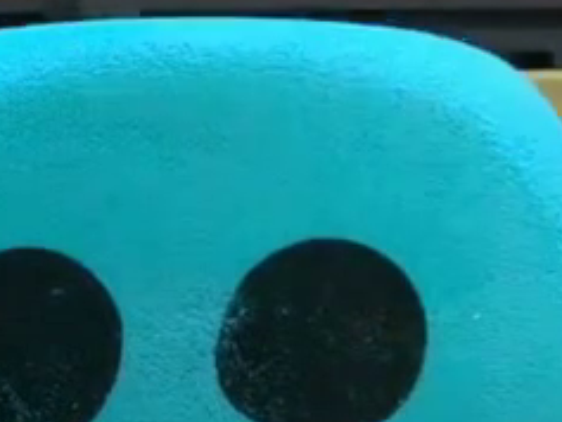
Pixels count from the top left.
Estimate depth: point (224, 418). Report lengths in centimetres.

6.5 cm.

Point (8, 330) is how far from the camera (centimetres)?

About 6.2 cm from the camera.

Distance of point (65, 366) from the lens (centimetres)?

6.3 cm from the camera.

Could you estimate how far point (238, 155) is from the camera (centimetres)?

6.6 cm or so.

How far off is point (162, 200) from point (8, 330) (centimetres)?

1.7 cm

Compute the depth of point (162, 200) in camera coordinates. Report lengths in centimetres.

6.5 cm.

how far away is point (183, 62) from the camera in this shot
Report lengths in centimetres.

Looks like 6.5 cm.

